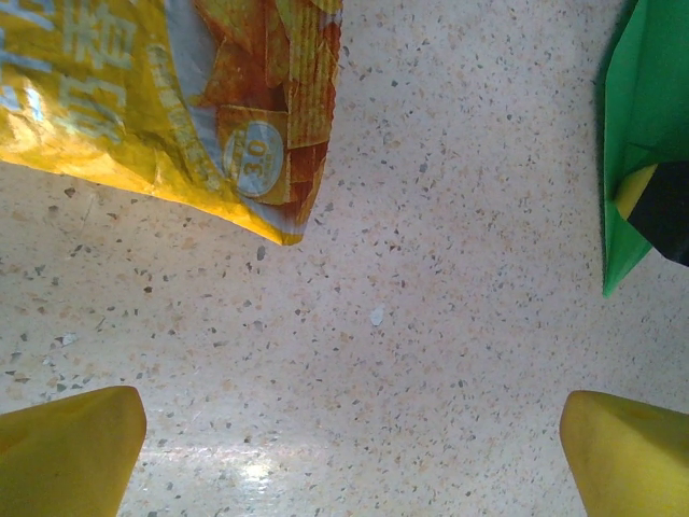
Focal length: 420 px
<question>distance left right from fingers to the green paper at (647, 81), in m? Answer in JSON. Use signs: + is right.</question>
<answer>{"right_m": 0.181}</answer>
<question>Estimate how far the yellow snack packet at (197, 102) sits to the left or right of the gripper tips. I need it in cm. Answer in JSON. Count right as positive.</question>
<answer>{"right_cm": -3.7}</answer>
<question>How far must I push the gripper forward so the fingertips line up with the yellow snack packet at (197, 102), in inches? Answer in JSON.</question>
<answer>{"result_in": 1.5}</answer>
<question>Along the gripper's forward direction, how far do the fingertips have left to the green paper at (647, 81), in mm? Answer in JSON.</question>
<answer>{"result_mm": 213}</answer>
